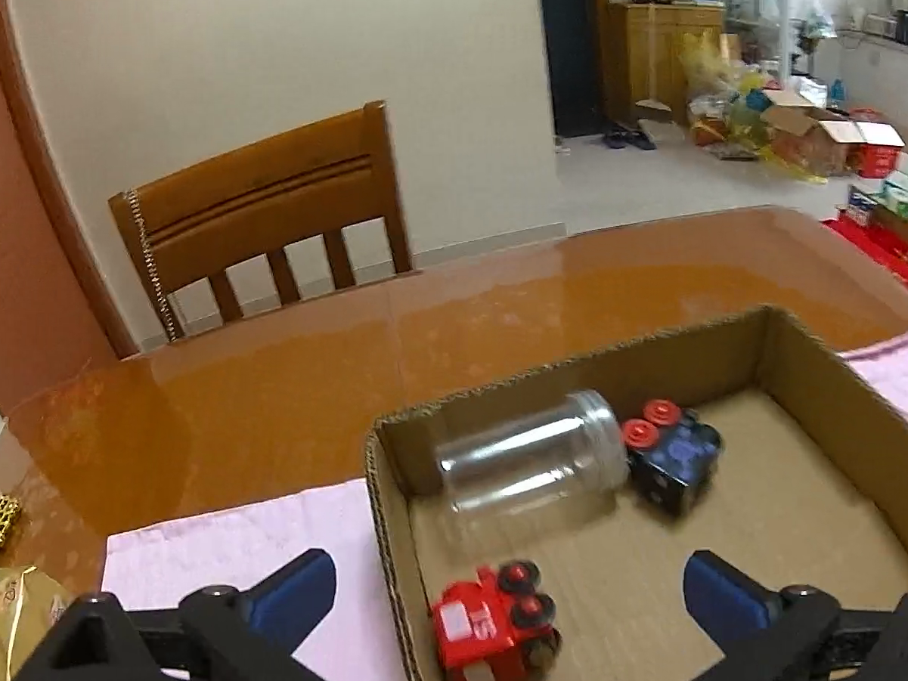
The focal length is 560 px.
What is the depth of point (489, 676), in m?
0.214
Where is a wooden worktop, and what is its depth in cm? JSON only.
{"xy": [517, 323], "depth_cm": 44.7}
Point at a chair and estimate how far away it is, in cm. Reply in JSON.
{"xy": [260, 218], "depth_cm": 64.5}
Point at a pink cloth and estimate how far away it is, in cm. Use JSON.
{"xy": [230, 543], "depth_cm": 31.4}
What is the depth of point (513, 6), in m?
1.504
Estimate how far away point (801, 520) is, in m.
0.271
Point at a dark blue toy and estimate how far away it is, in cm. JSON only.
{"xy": [676, 463], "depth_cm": 27.5}
